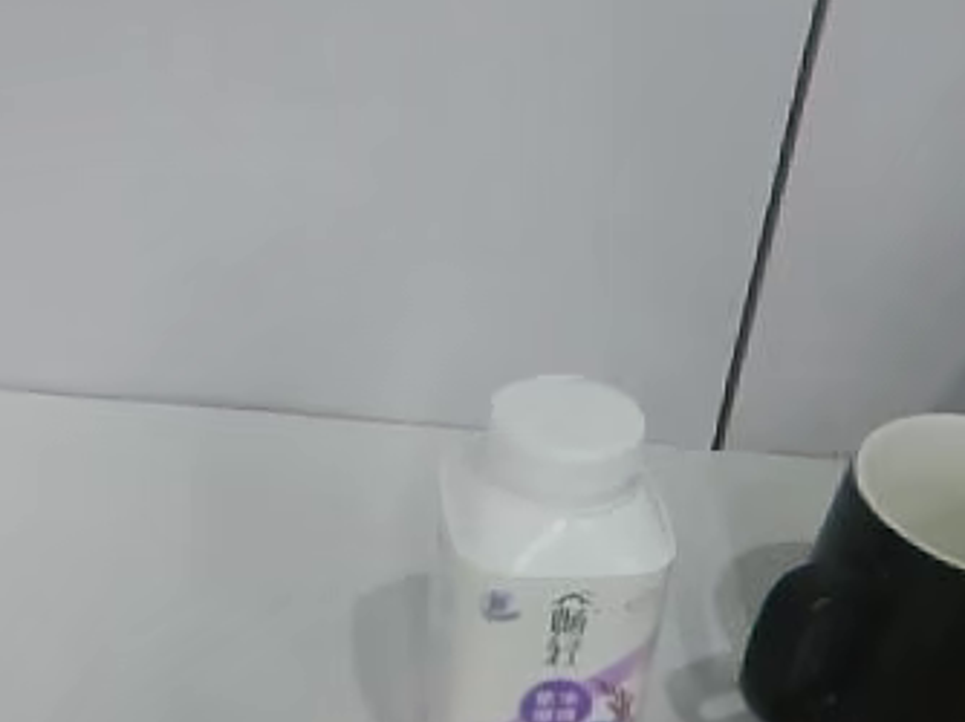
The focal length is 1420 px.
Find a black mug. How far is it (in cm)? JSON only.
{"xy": [957, 599], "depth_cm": 38.2}
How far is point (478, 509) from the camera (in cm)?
35.4
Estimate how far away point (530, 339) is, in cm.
53.9
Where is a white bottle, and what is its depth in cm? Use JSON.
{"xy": [559, 550], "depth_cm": 34.8}
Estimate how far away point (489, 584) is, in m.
0.348
